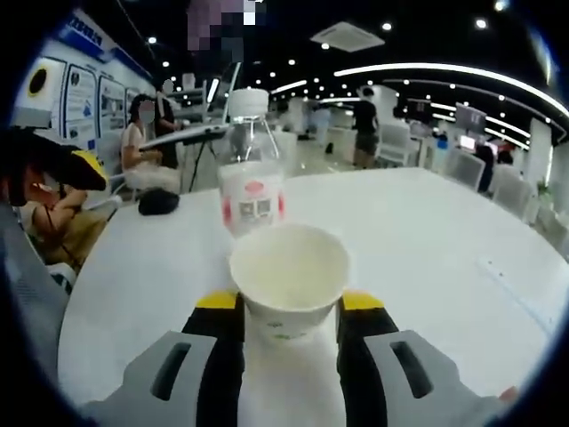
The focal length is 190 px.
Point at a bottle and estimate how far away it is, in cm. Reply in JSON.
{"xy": [252, 171], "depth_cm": 13.6}
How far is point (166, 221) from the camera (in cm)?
28.3
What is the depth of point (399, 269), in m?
0.195
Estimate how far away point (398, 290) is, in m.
0.166
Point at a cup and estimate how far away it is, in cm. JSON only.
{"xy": [289, 267], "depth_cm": 10.8}
